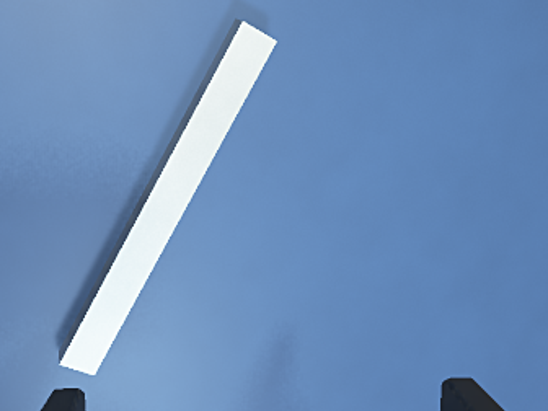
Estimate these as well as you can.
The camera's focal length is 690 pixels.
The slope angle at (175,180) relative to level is 0 deg.
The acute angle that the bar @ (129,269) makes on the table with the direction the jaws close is 60 deg.
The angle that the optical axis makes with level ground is 62 deg.
